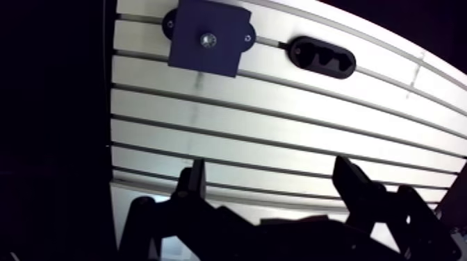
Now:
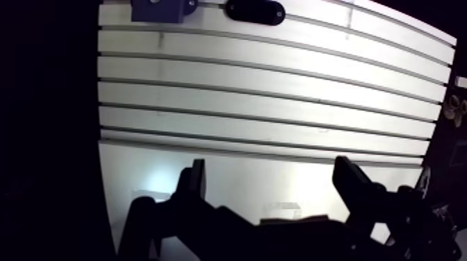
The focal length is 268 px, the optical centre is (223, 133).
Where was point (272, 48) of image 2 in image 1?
[329, 103]
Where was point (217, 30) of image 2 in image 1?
[272, 75]
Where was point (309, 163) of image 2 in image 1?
[336, 213]
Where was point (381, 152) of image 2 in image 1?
hidden
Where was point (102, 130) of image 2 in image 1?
[114, 171]
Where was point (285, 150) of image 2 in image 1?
[316, 201]
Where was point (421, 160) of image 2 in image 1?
[435, 205]
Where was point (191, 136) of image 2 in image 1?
[220, 185]
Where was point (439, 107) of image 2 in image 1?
[464, 160]
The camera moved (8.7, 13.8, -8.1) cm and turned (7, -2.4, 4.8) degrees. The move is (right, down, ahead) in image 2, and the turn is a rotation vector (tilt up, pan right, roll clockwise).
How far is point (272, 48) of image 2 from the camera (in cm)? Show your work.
Match in image 1: (329, 103)
Lens distortion: too large to triangulate
Depth by eye ≈ 45.9 cm
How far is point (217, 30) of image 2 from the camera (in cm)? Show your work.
Match in image 1: (272, 75)
Lens distortion: too large to triangulate
Depth by eye ≈ 44.3 cm
